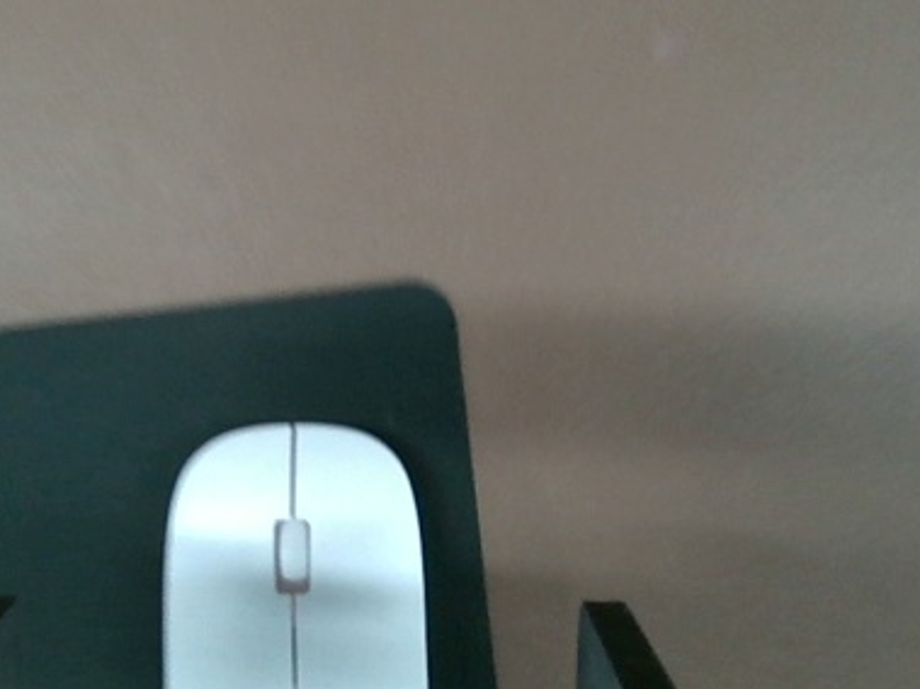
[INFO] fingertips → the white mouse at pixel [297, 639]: 3.3 cm
